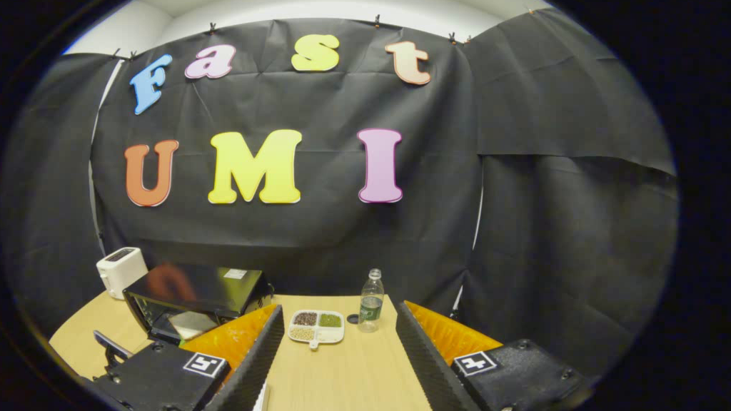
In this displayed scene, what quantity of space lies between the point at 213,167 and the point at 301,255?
1.565 feet

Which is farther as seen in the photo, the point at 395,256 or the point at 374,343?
the point at 395,256

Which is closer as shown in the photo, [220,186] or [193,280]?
[193,280]

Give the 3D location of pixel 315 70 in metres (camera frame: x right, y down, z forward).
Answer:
(-0.165, -0.576, 0.697)

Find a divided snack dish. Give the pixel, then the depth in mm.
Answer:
(317, 325), 532 mm

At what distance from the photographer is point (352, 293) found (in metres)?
0.801

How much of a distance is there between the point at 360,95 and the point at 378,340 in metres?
0.890

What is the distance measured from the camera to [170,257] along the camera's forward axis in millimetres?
609

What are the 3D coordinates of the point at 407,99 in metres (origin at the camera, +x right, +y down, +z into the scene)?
(0.171, -0.457, 0.773)

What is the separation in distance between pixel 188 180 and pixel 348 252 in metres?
0.658

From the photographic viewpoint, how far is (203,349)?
65mm

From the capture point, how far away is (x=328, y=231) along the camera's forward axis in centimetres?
76.3

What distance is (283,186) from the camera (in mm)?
724

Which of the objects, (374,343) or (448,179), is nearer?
(374,343)

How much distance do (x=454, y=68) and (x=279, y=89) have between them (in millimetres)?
762

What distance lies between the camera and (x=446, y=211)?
0.837 meters

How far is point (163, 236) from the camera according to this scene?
0.597m

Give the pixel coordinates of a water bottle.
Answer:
[370, 301]

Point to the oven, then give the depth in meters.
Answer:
[198,288], 0.375 meters

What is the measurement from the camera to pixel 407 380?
35.7 cm
